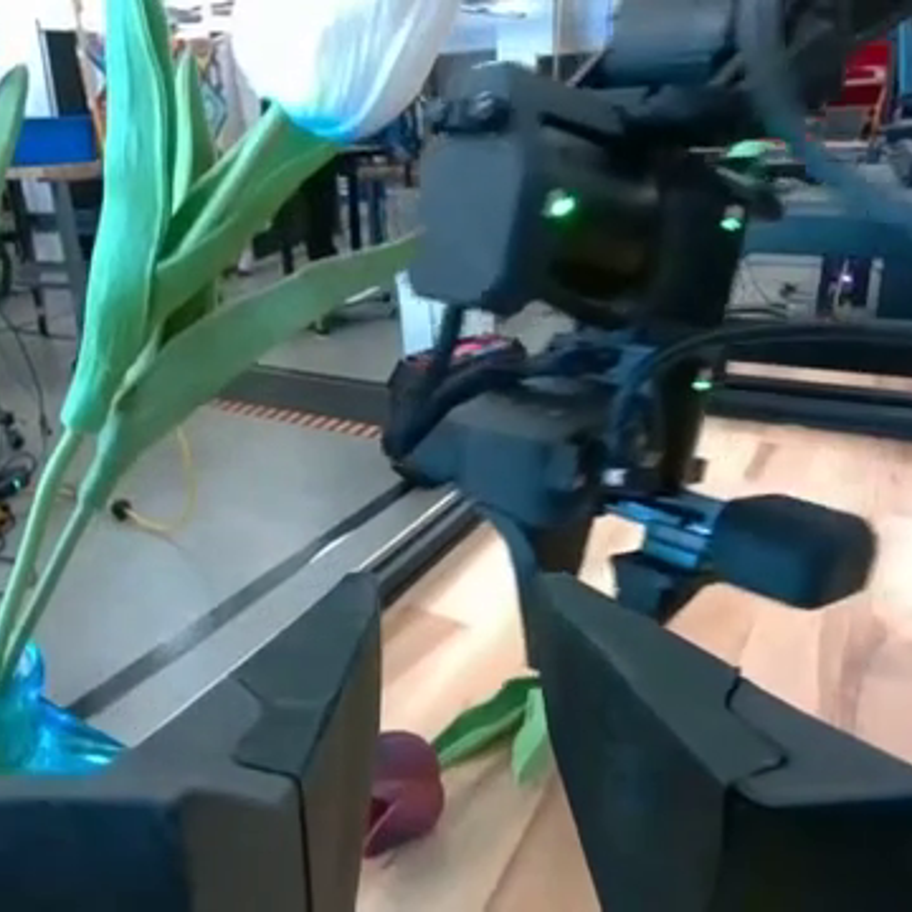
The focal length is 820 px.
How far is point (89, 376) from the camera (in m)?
0.191
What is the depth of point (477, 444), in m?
0.282
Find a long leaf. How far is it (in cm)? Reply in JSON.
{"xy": [135, 214], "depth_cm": 17.7}
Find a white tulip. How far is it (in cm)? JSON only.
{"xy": [333, 54], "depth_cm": 12.9}
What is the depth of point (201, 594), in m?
2.103
